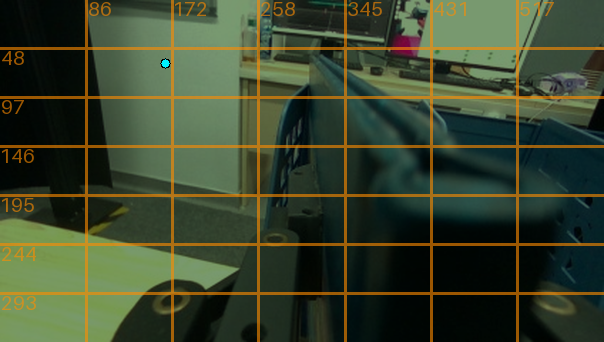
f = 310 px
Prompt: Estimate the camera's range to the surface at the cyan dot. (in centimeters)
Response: 139

